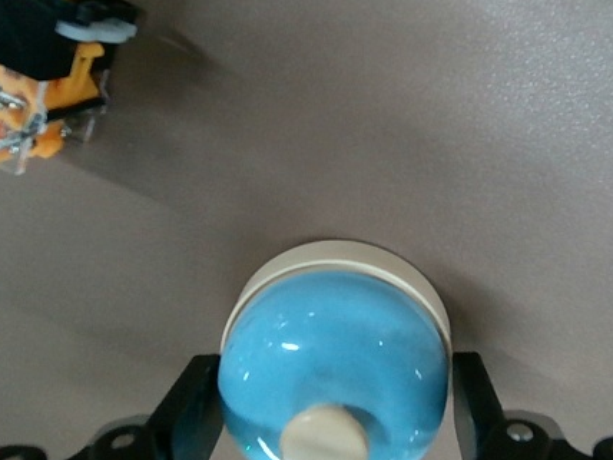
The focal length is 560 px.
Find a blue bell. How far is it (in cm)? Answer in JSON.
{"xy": [334, 380], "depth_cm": 12.2}
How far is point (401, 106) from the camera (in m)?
0.145
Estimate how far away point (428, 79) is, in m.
0.143
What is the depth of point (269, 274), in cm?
14.7
